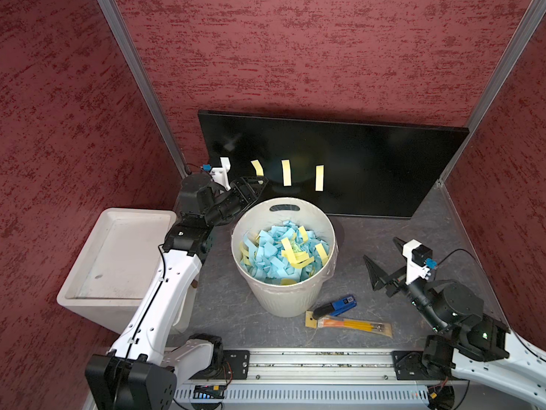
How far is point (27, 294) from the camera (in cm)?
54.9
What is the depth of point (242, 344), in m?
0.791
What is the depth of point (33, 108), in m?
0.559
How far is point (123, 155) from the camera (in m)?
0.831
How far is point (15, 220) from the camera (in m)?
0.525
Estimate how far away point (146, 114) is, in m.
0.971
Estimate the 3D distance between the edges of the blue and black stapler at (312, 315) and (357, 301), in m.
0.152
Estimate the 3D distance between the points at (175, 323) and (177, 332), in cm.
6.7
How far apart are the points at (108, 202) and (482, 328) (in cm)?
97.0
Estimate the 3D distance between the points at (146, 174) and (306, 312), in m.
0.733
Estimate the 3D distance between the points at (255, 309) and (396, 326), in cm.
44.1
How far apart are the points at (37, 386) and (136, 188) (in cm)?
54.7
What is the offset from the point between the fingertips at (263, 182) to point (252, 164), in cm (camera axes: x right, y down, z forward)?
-2.6, -4.7, -0.8
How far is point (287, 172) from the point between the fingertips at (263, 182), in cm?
7.0
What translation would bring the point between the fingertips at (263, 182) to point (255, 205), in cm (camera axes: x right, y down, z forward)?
-2.5, 6.2, 3.0
